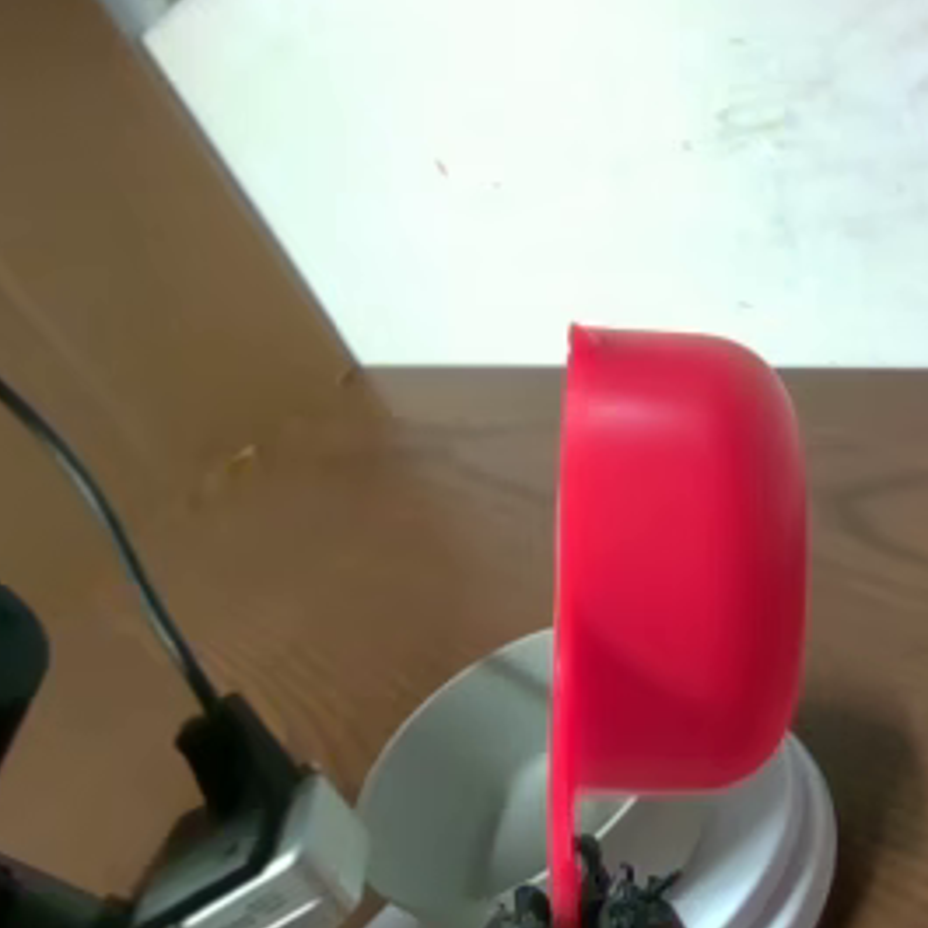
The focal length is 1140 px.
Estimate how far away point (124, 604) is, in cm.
95.5
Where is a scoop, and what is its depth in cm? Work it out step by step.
Location: (674, 555)
Endpoints: (555, 634), (800, 642)
Span in the image = √((800 − 555)² + (642 − 634)²) = 245 px
Real span ≈ 2.2 cm
Depth = focal length × real span / span in the image = 1140 × 2.2 / 245 = 10.2 cm
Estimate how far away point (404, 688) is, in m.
0.605
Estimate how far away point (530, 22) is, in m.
0.624
